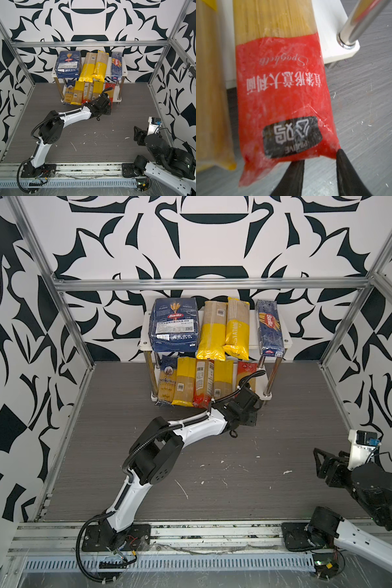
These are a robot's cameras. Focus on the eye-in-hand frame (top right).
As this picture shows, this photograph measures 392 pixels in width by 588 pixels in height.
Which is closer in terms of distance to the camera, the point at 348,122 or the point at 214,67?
the point at 214,67

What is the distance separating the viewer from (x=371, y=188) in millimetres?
164

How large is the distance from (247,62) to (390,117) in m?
0.266

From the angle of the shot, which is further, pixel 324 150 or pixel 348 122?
pixel 348 122

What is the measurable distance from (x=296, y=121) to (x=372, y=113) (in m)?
0.195

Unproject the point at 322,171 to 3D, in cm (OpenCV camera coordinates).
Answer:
(4.5, 10.5, 16.5)

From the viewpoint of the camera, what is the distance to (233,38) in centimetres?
13.3

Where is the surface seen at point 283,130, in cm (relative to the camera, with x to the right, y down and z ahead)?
(-0.5, 1.9, 7.4)

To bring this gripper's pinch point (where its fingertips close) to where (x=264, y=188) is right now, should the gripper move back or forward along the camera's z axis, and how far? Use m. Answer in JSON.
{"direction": "back", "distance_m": 0.026}

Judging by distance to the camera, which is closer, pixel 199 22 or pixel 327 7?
pixel 199 22

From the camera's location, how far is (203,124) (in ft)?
0.301

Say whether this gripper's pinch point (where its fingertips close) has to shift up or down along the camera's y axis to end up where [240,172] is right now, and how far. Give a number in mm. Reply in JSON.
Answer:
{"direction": "down", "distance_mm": 40}

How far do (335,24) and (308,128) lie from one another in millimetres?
150

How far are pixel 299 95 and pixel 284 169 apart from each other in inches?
1.97

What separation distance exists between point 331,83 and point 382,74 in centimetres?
13.6

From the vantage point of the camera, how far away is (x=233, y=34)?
13.4 centimetres

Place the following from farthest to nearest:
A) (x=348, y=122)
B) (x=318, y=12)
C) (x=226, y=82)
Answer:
(x=348, y=122) > (x=318, y=12) > (x=226, y=82)

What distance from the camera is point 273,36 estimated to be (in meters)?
0.101

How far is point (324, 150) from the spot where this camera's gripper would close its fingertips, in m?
0.021

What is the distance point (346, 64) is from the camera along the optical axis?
211mm

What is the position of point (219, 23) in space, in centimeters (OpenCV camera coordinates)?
(-7.4, -7.3, 13.3)

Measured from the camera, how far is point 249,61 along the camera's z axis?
0.094 meters

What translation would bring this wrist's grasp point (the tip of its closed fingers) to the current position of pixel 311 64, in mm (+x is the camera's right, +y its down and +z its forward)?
(-5, -76, 3)

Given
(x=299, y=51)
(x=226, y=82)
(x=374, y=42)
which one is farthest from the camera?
(x=374, y=42)

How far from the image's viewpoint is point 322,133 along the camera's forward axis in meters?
0.078

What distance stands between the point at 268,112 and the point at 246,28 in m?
0.073

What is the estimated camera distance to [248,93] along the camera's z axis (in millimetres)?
87
